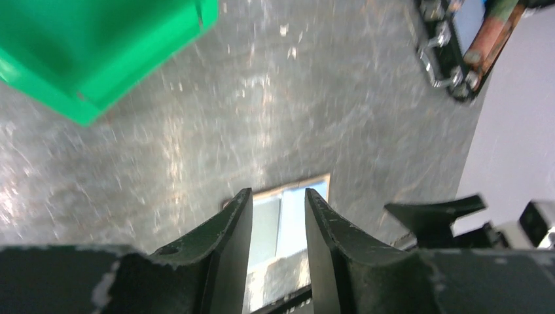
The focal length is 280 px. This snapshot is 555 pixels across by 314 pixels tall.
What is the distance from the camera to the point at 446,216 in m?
0.368

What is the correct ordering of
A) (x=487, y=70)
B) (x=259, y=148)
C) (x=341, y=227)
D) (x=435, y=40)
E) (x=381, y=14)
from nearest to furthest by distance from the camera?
(x=341, y=227), (x=259, y=148), (x=381, y=14), (x=435, y=40), (x=487, y=70)

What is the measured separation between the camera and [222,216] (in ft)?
0.339

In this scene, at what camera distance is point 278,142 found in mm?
319

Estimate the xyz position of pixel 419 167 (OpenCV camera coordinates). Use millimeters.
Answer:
(268, 18, 553)

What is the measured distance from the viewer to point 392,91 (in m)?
0.423

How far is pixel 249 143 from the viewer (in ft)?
0.970

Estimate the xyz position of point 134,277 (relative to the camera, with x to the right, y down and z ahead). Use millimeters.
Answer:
(-19, 15, 36)

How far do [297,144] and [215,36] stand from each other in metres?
0.149

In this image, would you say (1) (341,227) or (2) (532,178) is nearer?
(1) (341,227)

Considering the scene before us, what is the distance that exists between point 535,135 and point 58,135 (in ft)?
2.689

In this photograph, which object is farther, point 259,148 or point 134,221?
point 259,148

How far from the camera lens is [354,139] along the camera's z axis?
15.76 inches

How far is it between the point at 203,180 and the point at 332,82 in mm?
189

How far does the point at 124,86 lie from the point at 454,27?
0.433 meters

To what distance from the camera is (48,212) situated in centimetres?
20.7

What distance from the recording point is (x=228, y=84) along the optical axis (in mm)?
263
